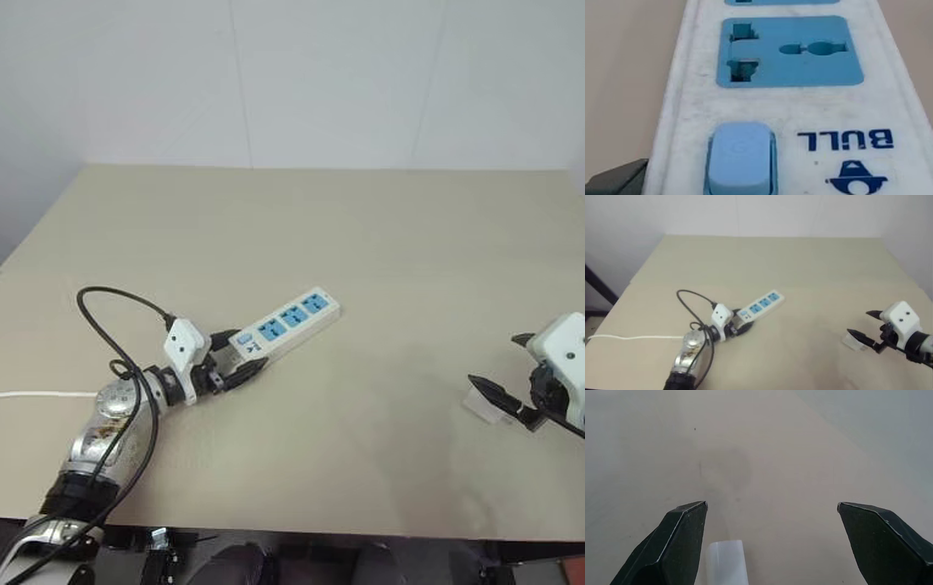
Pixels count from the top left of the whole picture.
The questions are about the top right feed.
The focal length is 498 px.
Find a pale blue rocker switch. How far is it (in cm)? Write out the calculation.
Location: (742, 160)
Endpoints: (707, 163), (775, 163)
Size in the image = 775 - 707 = 68 px
Actual size ≈ 1.1 cm
Distance from the camera = focal length · actual size / size in the image = 498 · 1.1 / 68 = 8.1 cm
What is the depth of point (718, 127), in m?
0.090
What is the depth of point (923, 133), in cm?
9.1
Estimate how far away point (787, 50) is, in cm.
12.0
